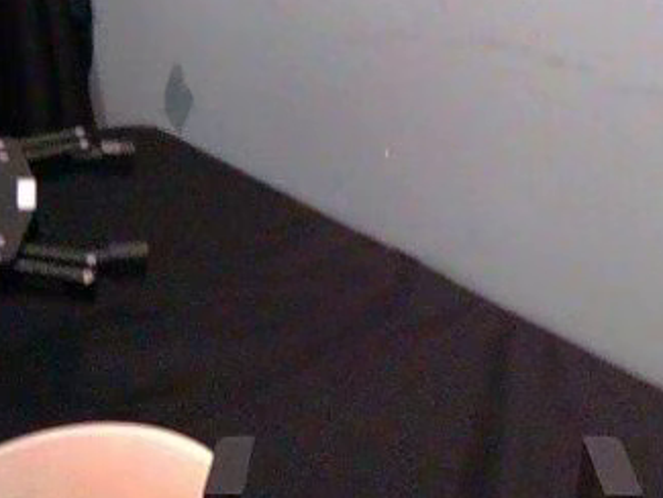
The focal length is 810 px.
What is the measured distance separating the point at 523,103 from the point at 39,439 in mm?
330

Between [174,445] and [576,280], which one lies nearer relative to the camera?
[174,445]

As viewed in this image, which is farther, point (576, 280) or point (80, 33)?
point (80, 33)

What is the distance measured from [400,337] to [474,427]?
0.095m

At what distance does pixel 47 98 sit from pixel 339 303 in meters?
0.604

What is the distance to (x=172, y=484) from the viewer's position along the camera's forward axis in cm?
33.2

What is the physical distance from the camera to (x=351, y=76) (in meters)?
0.620

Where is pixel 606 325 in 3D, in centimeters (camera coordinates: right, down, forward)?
(17.1, 4.7, 49.2)

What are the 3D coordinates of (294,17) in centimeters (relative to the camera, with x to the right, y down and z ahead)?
(-3.0, -19.1, 65.6)

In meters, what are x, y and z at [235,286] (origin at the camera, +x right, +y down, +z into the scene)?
(-0.068, 0.027, 0.586)

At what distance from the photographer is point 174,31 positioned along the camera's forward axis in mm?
827

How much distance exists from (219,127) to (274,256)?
23.6 cm

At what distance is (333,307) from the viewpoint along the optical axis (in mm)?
553

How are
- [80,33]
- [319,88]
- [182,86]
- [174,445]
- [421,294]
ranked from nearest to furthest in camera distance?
[174,445], [421,294], [319,88], [182,86], [80,33]

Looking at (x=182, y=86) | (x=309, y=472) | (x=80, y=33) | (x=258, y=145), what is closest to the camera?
(x=309, y=472)

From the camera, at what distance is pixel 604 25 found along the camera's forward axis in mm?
430

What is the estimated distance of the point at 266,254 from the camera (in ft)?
2.059

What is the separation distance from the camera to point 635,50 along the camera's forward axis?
41.9cm

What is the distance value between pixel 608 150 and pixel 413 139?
0.168 metres

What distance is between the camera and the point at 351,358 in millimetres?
497

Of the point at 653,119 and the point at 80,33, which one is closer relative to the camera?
the point at 653,119

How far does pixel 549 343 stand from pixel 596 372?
3.8cm

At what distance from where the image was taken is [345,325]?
53.1 cm
